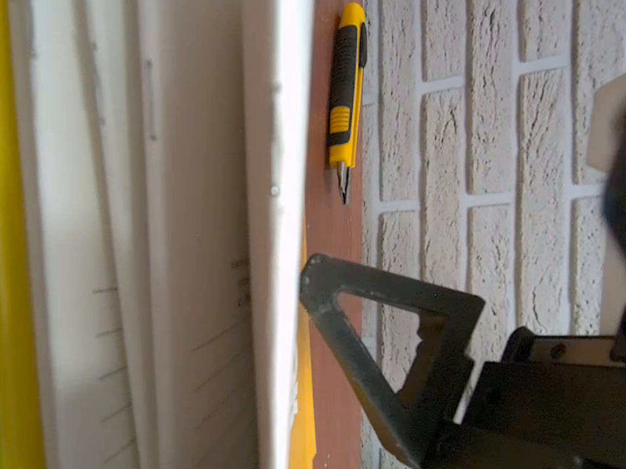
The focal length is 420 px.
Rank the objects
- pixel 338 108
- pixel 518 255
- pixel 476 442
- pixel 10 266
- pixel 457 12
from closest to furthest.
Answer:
pixel 10 266 < pixel 476 442 < pixel 338 108 < pixel 518 255 < pixel 457 12

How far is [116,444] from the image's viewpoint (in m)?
0.081

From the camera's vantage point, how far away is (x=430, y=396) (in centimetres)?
15.1

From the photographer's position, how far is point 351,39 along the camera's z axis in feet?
1.110

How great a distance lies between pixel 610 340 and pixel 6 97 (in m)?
0.167

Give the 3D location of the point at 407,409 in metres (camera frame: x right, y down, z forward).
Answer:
(0.033, 0.059, 0.147)

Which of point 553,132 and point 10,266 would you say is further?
point 553,132

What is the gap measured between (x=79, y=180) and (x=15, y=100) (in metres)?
0.017

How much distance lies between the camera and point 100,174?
0.271ft

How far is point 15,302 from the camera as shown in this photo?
73 millimetres

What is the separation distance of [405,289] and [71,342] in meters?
0.123

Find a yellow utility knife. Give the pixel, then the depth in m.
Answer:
[347, 99], 0.324 m

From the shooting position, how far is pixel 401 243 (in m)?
0.489

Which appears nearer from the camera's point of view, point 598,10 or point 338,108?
point 338,108

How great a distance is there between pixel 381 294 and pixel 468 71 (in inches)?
15.48

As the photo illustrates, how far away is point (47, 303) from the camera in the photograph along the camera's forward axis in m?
0.072

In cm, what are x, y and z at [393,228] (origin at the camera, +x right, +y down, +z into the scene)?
(8.9, -0.2, 49.3)

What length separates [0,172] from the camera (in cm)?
7.3
